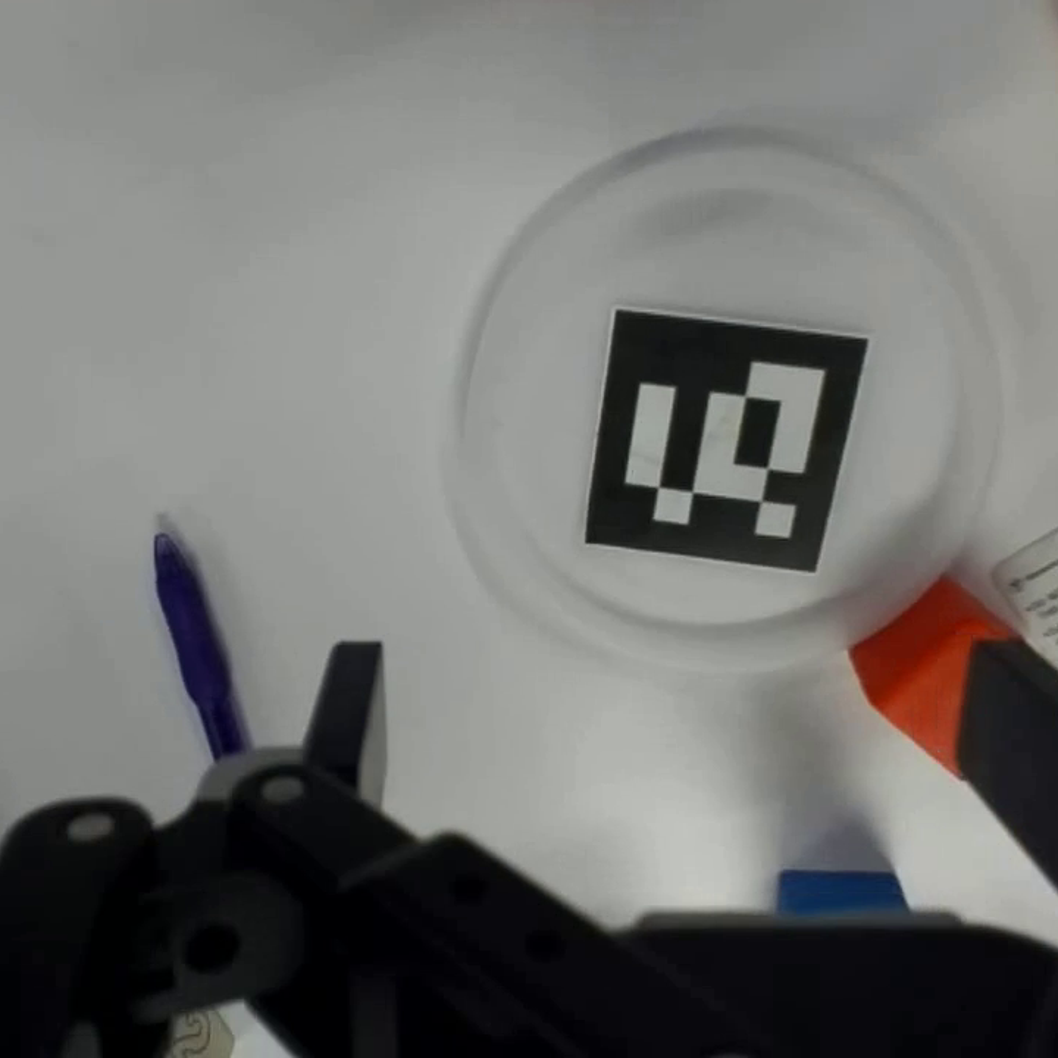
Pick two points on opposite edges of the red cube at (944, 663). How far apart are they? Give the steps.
Actual span ~ 3.4 cm
Endpoints: (894, 725), (989, 611)
Span in pixels = sqrt((989 - 894)**2 + (725 - 611)**2) = 148 px
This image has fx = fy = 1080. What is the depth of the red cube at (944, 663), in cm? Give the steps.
Distance = focal length * actual span / span in pixels = 1080 * 3.4 / 148 = 24.8 cm
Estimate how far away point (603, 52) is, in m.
0.229
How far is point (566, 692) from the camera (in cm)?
27.9
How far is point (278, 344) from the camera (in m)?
0.261
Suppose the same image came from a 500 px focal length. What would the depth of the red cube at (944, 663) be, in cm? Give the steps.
Distance = focal length * actual span / span in pixels = 500 * 3.4 / 148 = 11.5 cm
